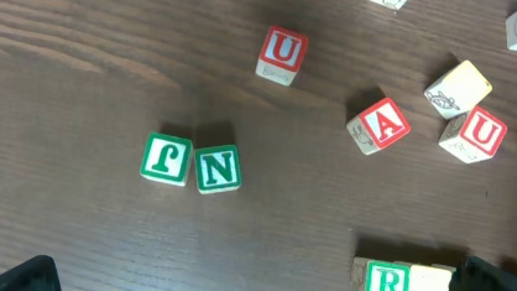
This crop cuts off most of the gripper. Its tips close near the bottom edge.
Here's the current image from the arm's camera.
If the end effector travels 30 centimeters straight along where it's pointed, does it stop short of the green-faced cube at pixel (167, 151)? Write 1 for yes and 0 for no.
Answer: 0
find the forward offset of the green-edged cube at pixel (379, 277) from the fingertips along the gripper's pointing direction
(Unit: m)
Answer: 0.130 meters.
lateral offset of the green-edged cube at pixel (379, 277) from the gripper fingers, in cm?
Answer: Right: 8.7 centimeters.
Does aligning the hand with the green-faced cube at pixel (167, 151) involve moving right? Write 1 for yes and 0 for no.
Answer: 0
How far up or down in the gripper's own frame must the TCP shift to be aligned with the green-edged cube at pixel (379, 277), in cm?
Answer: Down: 13.1 centimeters.
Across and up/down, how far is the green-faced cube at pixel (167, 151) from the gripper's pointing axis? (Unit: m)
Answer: Left: 0.056 meters, then down: 0.056 meters.
